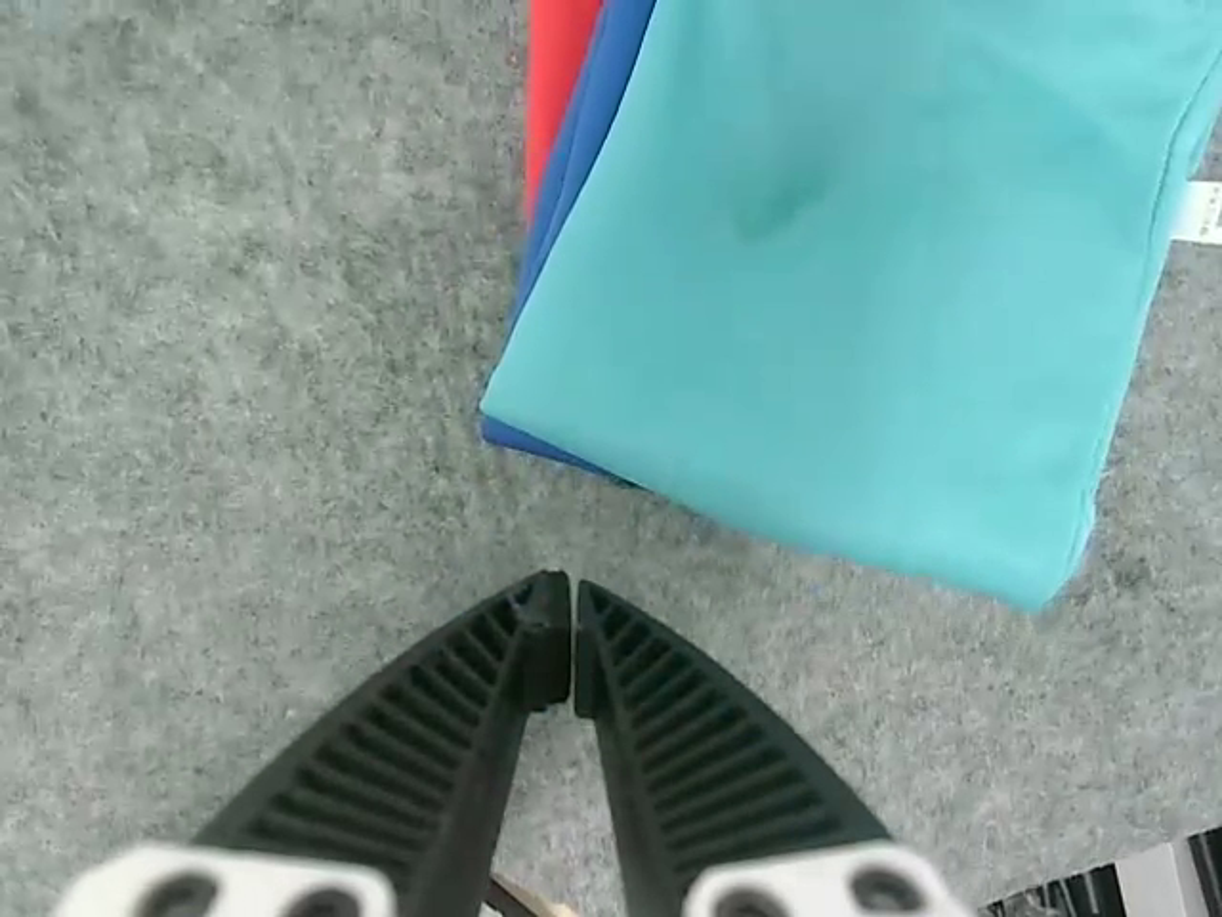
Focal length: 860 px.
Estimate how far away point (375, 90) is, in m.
0.25
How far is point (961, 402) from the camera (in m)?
0.20
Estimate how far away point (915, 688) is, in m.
0.29
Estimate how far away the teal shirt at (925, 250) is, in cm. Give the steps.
True size ≈ 16.0 cm
Opposite edges: (529, 143), (1147, 311)
Size in the image = √((1147 - 529)² + (311 - 143)²) = 640 px
Depth = focal length · true size / size in the image = 860 · 16.0 / 640 = 21.5 cm
